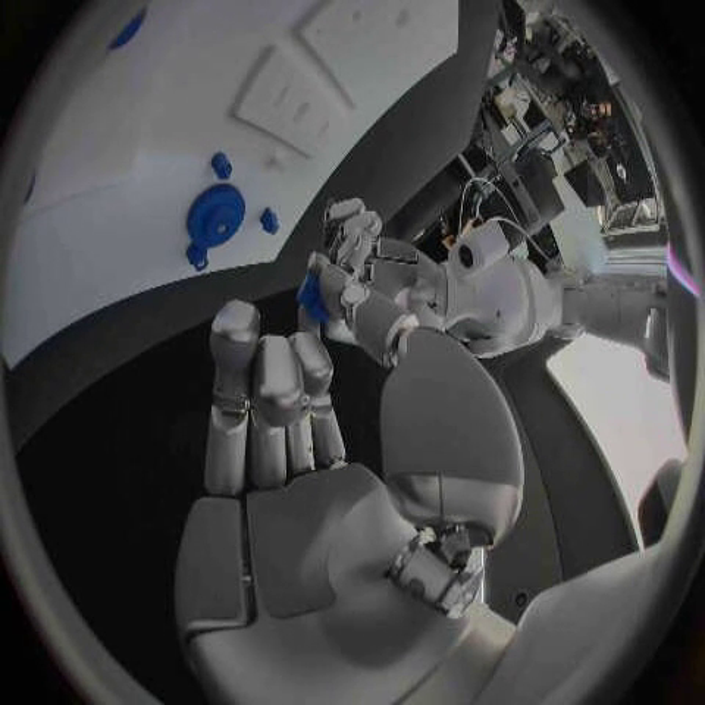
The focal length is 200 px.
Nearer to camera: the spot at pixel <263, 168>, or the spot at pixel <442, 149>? spot at pixel <263, 168>
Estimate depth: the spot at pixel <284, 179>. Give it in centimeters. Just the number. 18.8
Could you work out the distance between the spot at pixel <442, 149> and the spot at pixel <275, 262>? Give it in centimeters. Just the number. 46.1
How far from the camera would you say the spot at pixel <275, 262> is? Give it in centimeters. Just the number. 35.0
